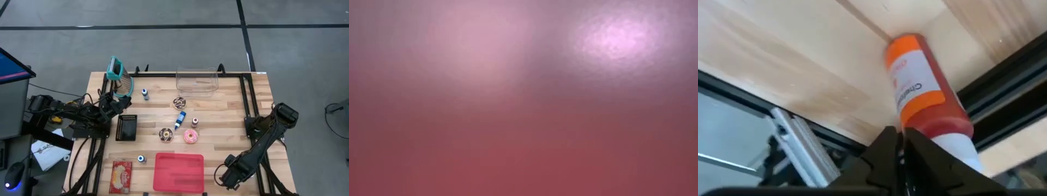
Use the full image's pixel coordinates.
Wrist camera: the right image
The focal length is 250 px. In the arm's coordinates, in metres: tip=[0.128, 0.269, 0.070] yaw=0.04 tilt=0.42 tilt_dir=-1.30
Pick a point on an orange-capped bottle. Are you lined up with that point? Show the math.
Orange-capped bottle: at (923, 97)
Spot straight below the gripper: (879, 33)
Offset right in the image ≈ 0.015 m
Offset up in the image ≈ -0.001 m
Image right, in the arm's axes = (cos(yaw), sin(yaw)) = (cos(0.04), sin(0.04)) = (0.999, 0.040)
Image up, in the arm's axes = (-sin(yaw), cos(yaw)) = (-0.040, 0.999)
Move = offset right × image right + offset up × image up = 0.015 × (0.999, 0.040) + (-0.001) × (-0.040, 0.999) = (0.015, 0.000) m
Goal = tip + move = (0.128, 0.269) + (0.015, 0.000) = (0.143, 0.269) m
Length of the move = √(0.015² + 0.000²) = 0.015 m
Lined up (within 0.02 m)? 0.015 < 0.02, so yes
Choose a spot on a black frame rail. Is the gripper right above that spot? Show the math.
Black frame rail: at (1030, 70)
Spot straight below the gripper: (879, 33)
Offset right in the image ≈ 0.114 m
Offset up in the image ≈ -0.030 m
Image right, in the arm's axes = (cos(yaw), sin(yaw)) = (cos(0.04), sin(0.04)) = (0.999, 0.040)
Image up, in the arm's axes = (-sin(yaw), cos(yaw)) = (-0.040, 0.999)
Move = offset right × image right + offset up × image up = 0.114 × (0.999, 0.040) + (-0.030) × (-0.040, 0.999) = (0.115, -0.025) m
Goal = tip + move = (0.128, 0.269) + (0.115, -0.025) = (0.243, 0.244) m
Length of the move = √(0.115² + (-0.025)²) = 0.118 m
Lined up (within 0.02 m)? 0.118 ≥ 0.02, so no
